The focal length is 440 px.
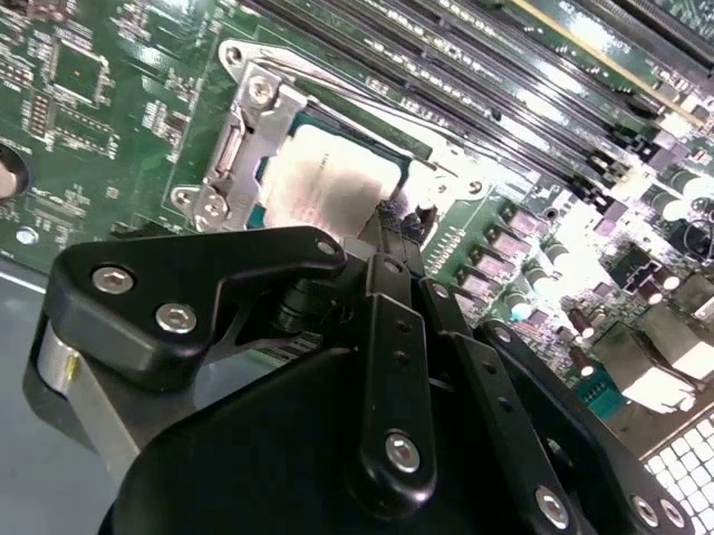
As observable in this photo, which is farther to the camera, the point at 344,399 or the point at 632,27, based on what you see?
the point at 632,27

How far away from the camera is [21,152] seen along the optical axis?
0.16 metres

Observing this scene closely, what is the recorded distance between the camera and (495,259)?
0.558 feet

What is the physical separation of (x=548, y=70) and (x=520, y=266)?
0.07 m

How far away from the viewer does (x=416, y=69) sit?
14.1 centimetres

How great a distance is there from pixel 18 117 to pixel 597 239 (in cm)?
21.9

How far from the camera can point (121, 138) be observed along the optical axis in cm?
15.8

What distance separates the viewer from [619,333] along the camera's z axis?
189 mm

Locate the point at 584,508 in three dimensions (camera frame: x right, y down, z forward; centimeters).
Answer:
(4.4, 4.6, 8.3)

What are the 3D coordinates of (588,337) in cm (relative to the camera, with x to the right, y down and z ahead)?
(10.4, 3.2, 19.5)

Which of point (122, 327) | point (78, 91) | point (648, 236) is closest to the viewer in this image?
point (122, 327)

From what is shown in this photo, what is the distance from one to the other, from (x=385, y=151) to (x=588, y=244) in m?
0.09

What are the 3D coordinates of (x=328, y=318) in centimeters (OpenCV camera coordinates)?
(-0.7, 1.3, 11.1)

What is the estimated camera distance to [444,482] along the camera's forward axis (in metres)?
0.07

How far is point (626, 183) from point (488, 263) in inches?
2.10

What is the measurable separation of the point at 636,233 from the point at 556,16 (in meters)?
0.09

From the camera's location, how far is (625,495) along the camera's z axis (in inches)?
3.06

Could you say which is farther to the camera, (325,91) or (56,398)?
(325,91)

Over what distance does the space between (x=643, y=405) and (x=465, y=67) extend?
16.0cm

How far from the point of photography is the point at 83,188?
16.8 cm

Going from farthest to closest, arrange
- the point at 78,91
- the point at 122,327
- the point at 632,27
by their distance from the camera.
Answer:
the point at 78,91, the point at 632,27, the point at 122,327

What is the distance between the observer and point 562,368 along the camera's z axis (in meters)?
0.20
